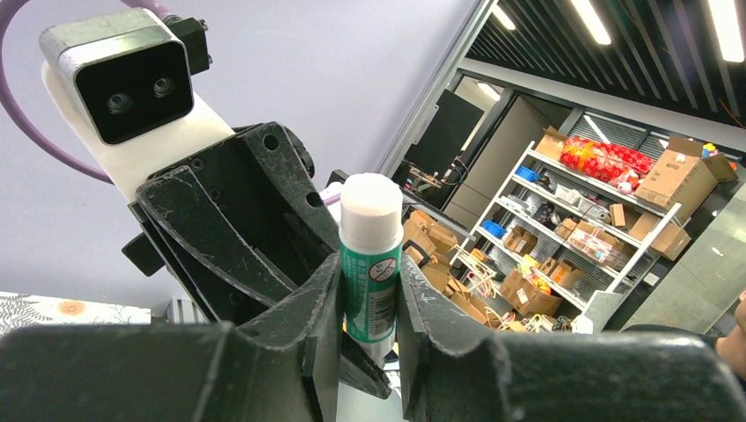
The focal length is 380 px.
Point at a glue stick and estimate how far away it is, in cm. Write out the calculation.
Position in the image: (371, 232)
Opposite edges: (342, 267), (398, 267)
Size in pixels = 398 - 342 = 56 px
Real size: about 1.7 cm
Distance = focal length * real size / size in pixels = 380 * 1.7 / 56 = 11.5 cm
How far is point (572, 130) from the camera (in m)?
4.283
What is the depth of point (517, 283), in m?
3.732
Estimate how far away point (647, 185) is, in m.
3.158
